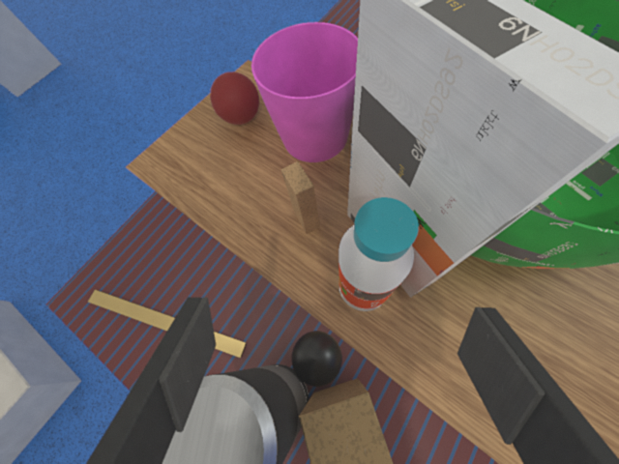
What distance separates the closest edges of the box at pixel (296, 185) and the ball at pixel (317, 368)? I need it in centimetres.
approx. 9.4 cm
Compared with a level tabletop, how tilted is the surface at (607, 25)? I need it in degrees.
approx. 86°
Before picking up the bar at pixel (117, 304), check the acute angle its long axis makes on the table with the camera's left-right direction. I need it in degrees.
approx. 17°
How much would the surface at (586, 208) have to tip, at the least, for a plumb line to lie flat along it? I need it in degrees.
approx. 90°
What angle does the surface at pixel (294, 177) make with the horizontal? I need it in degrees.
approx. 1°
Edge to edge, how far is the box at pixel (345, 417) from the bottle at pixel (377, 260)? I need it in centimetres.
approx. 5.3 cm
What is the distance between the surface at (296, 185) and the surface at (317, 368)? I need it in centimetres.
approx. 13.6 cm
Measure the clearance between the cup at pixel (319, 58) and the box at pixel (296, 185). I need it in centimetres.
approx. 4.8 cm
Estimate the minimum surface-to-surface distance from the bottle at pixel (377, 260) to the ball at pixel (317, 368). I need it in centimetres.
approx. 3.1 cm
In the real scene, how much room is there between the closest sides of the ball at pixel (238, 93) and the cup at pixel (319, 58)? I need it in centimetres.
approx. 2.9 cm
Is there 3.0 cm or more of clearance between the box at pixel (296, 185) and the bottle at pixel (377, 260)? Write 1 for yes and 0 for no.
1
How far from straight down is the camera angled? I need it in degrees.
approx. 24°
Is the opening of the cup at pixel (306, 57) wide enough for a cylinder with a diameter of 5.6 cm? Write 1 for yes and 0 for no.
1
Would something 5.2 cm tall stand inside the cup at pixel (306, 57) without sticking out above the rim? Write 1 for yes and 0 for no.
1
